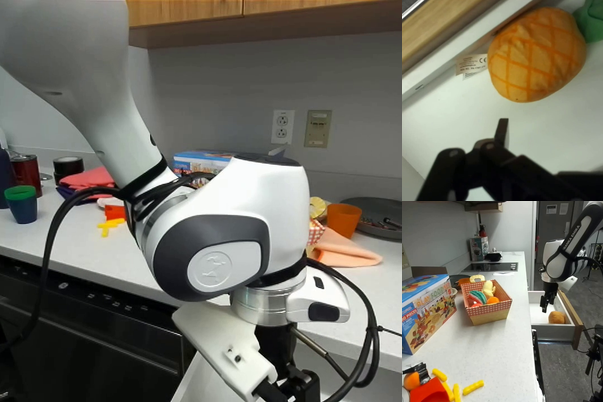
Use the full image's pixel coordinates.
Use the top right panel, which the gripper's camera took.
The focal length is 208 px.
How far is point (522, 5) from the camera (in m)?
0.146
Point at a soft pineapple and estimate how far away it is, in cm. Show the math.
Pixel: (537, 56)
Edges: (491, 80), (579, 30)
Apparent span = sqrt((579 - 491)^2 + (80 - 30)^2) = 101 px
Real span ≈ 9.3 cm
Distance from the camera = focal length * real span / apparent span = 208 * 9.3 / 101 = 19.2 cm
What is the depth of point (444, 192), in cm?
8.3
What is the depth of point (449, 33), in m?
0.143
